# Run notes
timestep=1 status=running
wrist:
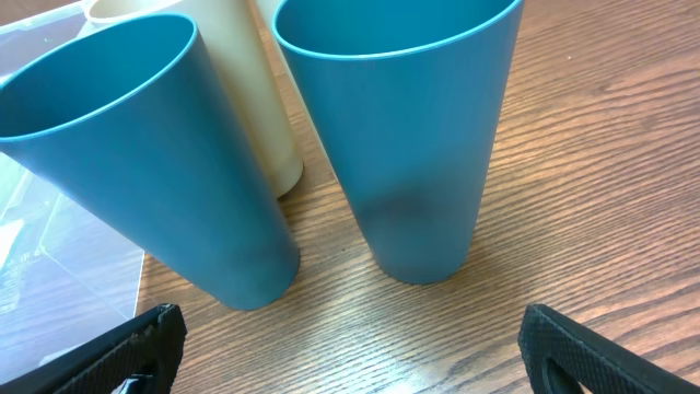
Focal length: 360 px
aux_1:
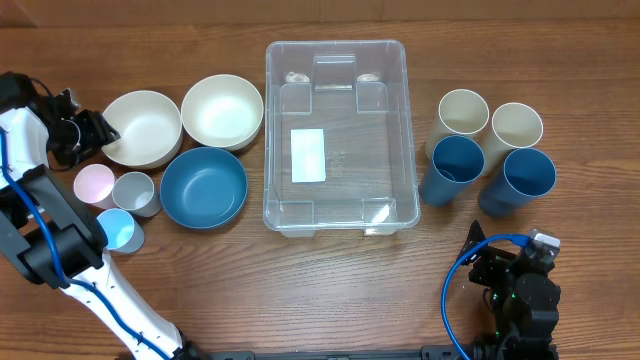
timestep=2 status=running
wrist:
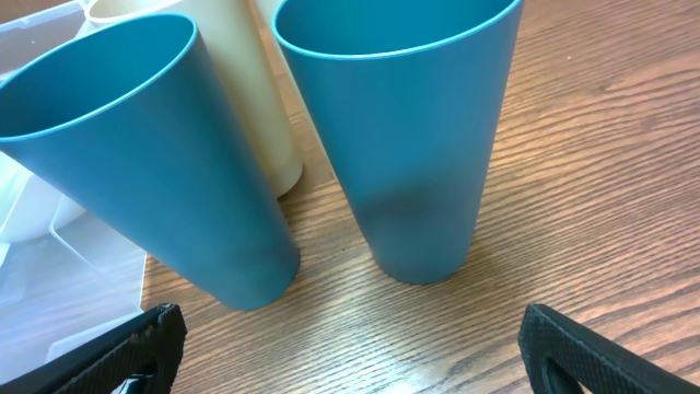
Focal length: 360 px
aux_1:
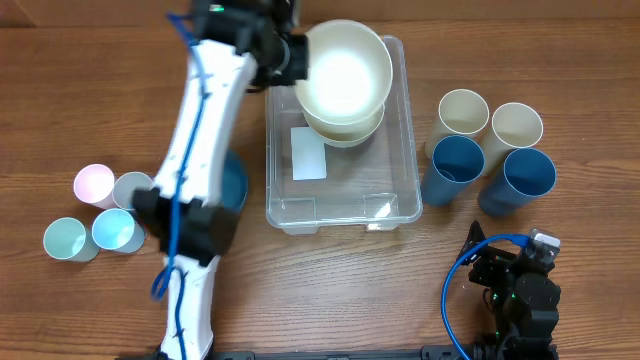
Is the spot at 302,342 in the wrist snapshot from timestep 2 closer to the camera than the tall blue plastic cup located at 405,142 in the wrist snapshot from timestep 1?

No.

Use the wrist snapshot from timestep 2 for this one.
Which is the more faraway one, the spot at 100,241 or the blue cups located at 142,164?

The spot at 100,241.

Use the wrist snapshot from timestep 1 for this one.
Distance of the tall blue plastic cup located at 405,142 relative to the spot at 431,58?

Roughly 3.3 cm.

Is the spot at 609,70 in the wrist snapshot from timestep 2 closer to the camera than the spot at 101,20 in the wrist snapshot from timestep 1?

No.

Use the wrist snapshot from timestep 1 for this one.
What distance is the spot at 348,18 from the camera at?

Roughly 17.4 cm.

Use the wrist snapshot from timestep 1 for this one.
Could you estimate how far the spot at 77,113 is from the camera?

Roughly 17.3 cm.

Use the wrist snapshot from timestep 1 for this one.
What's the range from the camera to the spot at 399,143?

Roughly 12.8 cm.

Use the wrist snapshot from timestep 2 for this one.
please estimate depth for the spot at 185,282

Roughly 26.9 cm.

